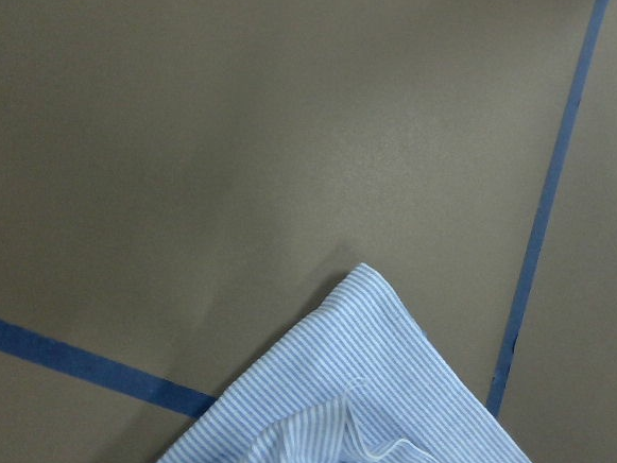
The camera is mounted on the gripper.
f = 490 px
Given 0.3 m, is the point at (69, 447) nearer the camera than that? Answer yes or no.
Yes
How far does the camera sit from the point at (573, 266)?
Around 0.284 m
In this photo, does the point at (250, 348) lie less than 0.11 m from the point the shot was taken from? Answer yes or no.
No
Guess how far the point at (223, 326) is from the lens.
Around 0.207 m
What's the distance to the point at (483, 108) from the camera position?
Around 0.273 m
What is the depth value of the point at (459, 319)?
Around 0.251 m
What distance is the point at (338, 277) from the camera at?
Around 0.229 m
